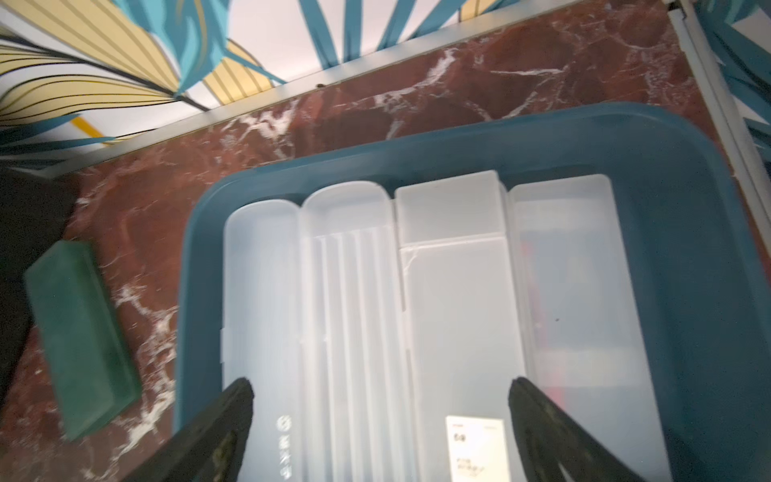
Guess how far the white paper label near (476, 446) is from the lens.
162 mm

Check whether the frosted white translucent cases near (455, 313) sits less than 40 mm away from the jaw tips. (yes/no)
No

How far in the gripper's pointing direction does the blue plastic tray near (688, 250) lie beyond the fingertips?
80 mm

Before grasping the white paper label near (476, 446), what lateral and vertical alignment move is needed?
Right by 58 mm; down by 89 mm

Is the blue plastic tray near (688, 250) further left than the gripper is? (yes/no)
No

